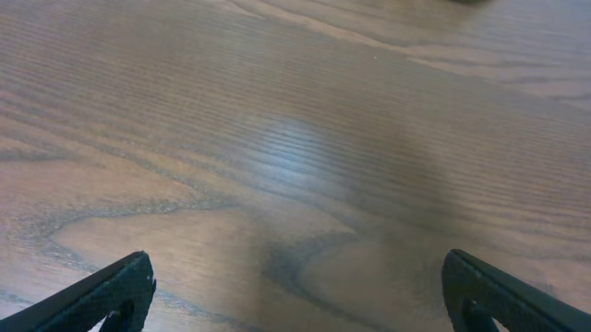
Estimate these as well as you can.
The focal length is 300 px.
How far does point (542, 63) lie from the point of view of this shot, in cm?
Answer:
30.8 cm
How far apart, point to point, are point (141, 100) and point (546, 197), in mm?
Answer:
312 mm
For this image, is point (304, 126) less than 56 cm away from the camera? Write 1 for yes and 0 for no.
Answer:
1
